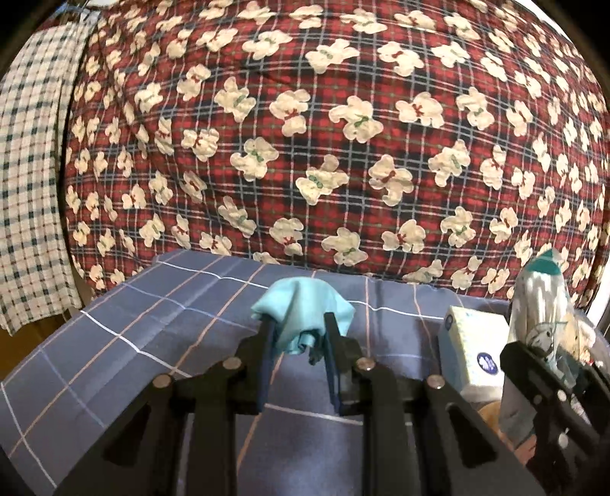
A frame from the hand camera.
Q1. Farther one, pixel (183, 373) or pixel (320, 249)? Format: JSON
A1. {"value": "pixel (320, 249)"}

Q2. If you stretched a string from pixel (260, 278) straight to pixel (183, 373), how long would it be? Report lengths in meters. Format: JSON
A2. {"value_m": 0.205}

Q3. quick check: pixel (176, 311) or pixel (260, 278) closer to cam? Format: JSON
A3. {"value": "pixel (176, 311)"}

